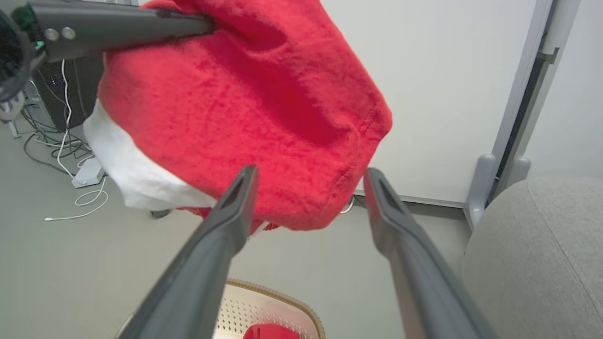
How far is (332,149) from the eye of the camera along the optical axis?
0.155 metres

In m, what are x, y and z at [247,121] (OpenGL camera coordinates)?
(-0.030, 0.026, -0.146)

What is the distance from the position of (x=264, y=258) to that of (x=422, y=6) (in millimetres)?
711

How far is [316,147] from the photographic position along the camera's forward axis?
0.155m

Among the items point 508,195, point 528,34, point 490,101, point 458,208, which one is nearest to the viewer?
point 508,195

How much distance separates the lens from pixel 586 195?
12.93 inches

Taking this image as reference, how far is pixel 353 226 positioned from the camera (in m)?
0.806

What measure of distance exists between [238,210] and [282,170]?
2.68 inches

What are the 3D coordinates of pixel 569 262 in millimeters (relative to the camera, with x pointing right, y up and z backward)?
(289, -101, -265)

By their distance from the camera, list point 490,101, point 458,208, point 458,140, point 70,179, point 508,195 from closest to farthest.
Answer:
point 508,195
point 490,101
point 458,140
point 458,208
point 70,179

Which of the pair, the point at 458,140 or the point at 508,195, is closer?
the point at 508,195

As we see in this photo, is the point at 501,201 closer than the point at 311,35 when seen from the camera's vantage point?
No

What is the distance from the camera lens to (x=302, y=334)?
45.8 centimetres

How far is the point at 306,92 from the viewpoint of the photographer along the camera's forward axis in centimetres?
13.9

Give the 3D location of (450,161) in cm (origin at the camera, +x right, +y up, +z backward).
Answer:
(39.9, 2.3, -69.5)

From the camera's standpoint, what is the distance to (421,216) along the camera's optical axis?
0.823 meters

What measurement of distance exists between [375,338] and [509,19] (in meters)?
0.705

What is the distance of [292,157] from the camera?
0.501ft

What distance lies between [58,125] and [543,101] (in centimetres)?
222.1

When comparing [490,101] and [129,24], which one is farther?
[490,101]

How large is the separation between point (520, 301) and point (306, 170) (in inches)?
12.93

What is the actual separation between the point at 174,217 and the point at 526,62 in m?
1.041

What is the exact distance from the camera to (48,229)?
2.873ft
